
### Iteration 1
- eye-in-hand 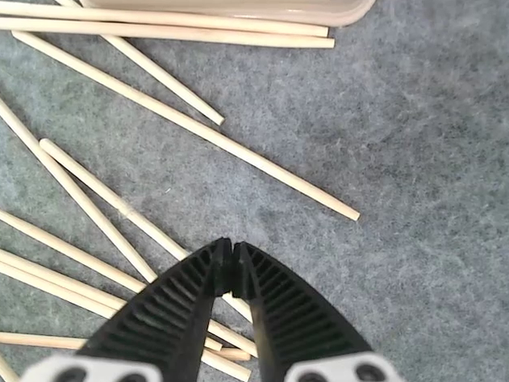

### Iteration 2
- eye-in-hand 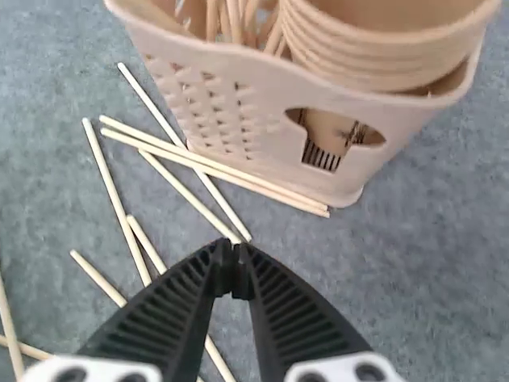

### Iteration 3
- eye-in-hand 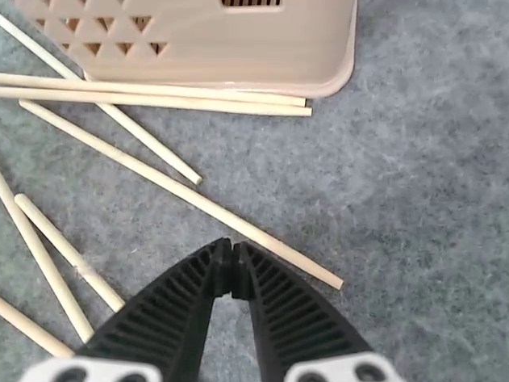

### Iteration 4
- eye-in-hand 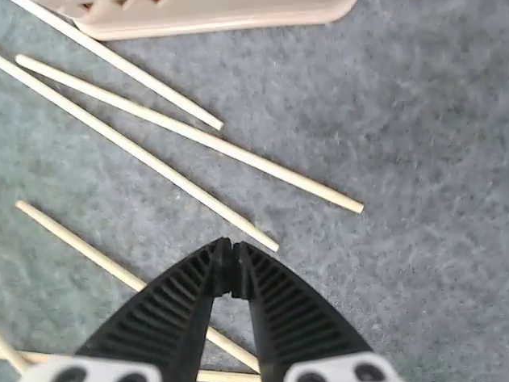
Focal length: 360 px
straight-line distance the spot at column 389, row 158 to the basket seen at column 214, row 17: 4.2 in
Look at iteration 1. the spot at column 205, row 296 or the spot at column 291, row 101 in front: the spot at column 205, row 296
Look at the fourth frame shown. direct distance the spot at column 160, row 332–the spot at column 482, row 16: 7.0 in
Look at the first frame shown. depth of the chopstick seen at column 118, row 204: 7.4 in
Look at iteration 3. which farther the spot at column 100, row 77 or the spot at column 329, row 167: the spot at column 100, row 77
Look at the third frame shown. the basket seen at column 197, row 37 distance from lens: 5.9 in
